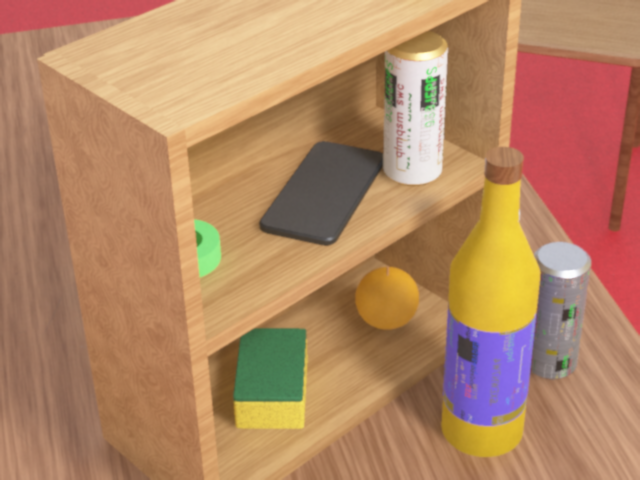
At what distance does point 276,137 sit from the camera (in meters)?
1.151

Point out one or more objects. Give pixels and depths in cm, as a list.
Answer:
- can (559,309): 115.5 cm
- sponge (271,378): 114.0 cm

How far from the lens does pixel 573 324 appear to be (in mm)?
1170

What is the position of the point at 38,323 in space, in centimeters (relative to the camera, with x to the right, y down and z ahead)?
(-29.4, 8.7, 129.6)

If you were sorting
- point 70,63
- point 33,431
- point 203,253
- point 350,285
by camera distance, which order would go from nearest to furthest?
point 70,63 < point 203,253 < point 33,431 < point 350,285

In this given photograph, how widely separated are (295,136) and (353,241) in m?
0.160

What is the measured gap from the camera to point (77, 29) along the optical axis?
183.6 centimetres

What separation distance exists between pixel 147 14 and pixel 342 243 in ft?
0.818

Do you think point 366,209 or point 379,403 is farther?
point 379,403

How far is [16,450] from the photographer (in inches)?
45.30

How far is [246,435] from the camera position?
113.9cm

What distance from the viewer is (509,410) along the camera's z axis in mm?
1103

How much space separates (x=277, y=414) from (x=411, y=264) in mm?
257

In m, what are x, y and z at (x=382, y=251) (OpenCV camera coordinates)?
(0.067, 0.012, 1.334)

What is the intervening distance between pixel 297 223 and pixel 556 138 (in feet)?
7.433

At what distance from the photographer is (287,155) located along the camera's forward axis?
1.165m

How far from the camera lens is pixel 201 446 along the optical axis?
1008 millimetres

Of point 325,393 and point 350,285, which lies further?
point 350,285
